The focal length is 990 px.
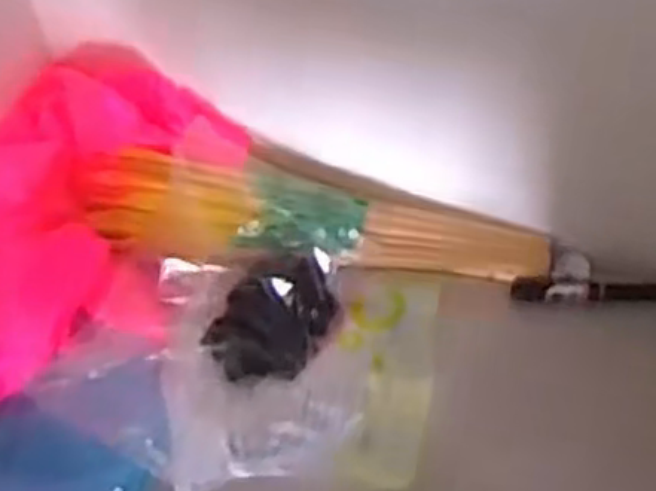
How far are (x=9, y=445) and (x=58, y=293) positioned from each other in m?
0.09

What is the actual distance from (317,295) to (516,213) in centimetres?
14.2

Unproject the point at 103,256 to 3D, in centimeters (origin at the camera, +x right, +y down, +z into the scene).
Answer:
(-13.4, 0.7, 62.1)

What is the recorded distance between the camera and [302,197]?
65.5cm

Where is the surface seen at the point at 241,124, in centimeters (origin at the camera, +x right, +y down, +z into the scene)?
(-5.7, -8.1, 67.9)

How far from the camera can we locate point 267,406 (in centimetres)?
58.4

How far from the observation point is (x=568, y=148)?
0.60 m

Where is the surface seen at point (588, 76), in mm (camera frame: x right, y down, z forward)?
(150, -98, 560)

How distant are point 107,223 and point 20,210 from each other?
6.4 centimetres

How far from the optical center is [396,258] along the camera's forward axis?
0.66m

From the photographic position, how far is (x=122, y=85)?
661 mm

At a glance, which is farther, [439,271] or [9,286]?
[439,271]

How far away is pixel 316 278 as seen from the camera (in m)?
0.63

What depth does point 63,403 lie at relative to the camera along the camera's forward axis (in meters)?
0.59

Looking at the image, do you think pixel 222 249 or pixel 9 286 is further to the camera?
pixel 222 249

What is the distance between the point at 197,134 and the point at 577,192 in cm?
24.8

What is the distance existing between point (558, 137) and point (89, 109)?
0.29m

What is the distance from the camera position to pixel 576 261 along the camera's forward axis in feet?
2.10

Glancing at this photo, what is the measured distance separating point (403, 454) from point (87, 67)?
1.050 feet

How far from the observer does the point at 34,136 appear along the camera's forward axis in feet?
2.06
